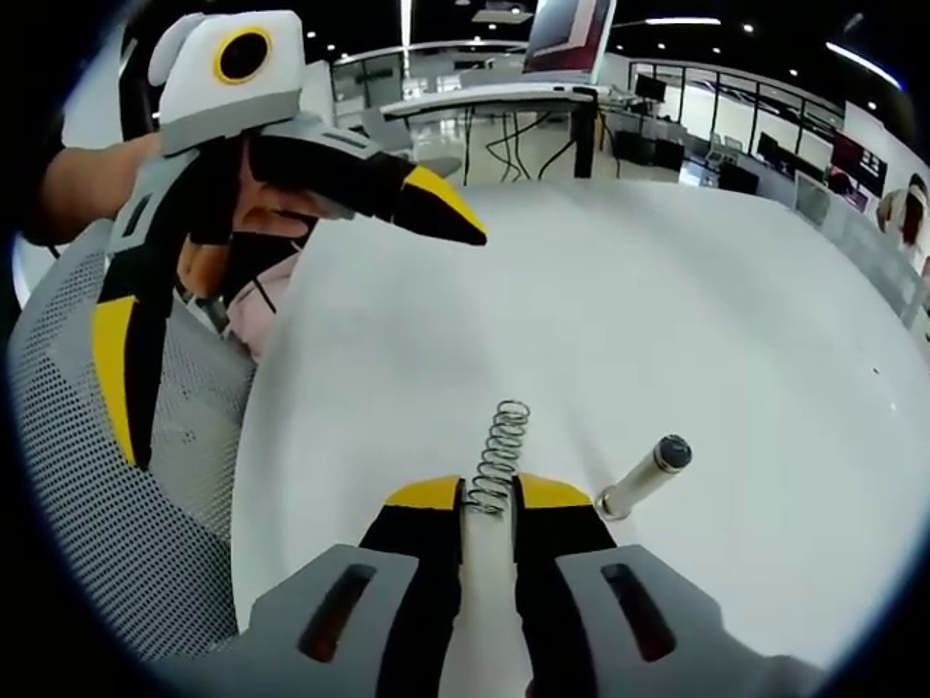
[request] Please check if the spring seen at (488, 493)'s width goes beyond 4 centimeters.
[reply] No.
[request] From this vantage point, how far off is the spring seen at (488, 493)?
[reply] That's 4.6 inches.
